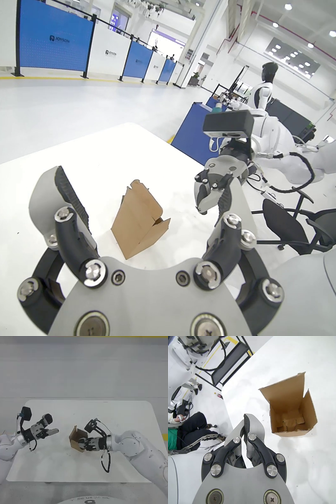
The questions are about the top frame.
Is the blue cabinet seen at column 196, row 126 set back farther from the camera than the carton seen at column 139, row 219? Return JSON.
Answer: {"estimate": true}
Next, the distance between the carton seen at column 139, row 219 and the blue cabinet seen at column 196, row 126. Measure in feet. Return JSON.
Answer: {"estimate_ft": 4.8}
Need to know the nearer one: point column 139, row 227 or point column 264, row 242. Return JSON.
Answer: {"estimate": "point column 139, row 227"}
distance from camera to point column 61, row 104 (feet)? Return JSON.
Answer: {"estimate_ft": 6.3}
Guess how far point column 210, row 121 is from the lens. Measure in feet. Return JSON.
Answer: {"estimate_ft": 0.8}
Please compute the straight-line distance between point column 87, row 119 and point column 210, row 121. Measure in feet. Return JSON.
Answer: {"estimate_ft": 7.1}
